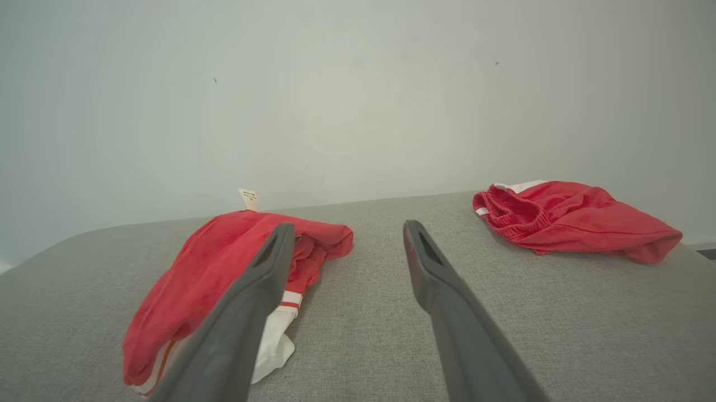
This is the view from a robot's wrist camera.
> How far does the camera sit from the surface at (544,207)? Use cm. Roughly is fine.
33 cm
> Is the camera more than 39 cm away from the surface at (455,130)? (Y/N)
Y
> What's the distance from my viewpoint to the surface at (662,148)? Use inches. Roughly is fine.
22 in
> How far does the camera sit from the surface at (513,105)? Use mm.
557 mm
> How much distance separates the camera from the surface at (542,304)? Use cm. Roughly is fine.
24 cm
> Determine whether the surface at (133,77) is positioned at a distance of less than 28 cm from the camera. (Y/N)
N
